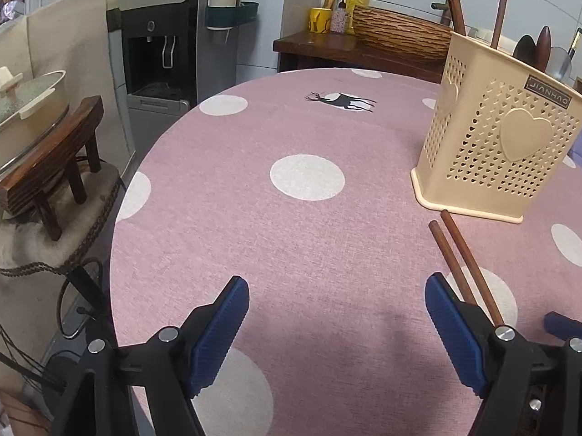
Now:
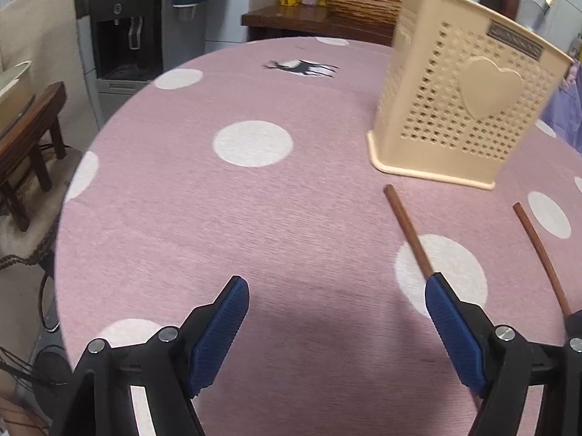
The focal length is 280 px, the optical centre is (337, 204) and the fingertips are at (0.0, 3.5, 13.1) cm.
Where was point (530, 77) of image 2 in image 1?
[559, 124]
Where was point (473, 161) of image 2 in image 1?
[506, 199]
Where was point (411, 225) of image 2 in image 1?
[454, 257]
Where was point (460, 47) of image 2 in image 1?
[502, 99]
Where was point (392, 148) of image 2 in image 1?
[437, 187]
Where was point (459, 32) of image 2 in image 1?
[502, 87]
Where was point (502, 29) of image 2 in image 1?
[537, 82]
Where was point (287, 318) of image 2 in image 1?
[354, 340]
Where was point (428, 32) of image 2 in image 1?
[476, 86]
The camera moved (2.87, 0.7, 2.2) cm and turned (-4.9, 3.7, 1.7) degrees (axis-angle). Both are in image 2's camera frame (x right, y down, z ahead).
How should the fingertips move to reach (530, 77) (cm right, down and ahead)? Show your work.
Same point in image 1: (559, 124)
Lens distortion: too large to triangulate
Estimated depth ≈ 15.8 cm
Right of the camera ≈ 14.6 cm
Down from the camera ≈ -9.6 cm
From the fingertips = (right, down, depth) - fingertips = (14.6, -9.6, 15.8) - (0.0, 3.5, 13.1) = (14.6, -13.1, 2.7) cm
Between the fingers? no
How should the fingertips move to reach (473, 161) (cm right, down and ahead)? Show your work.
Same point in image 1: (506, 199)
Lens distortion: too large to triangulate
Estimated depth ≈ 22.7 cm
Right of the camera ≈ 12.2 cm
Down from the camera ≈ -3.8 cm
From the fingertips = (right, down, depth) - fingertips = (12.2, -3.8, 22.7) - (0.0, 3.5, 13.1) = (12.2, -7.3, 9.6) cm
Between the fingers? no
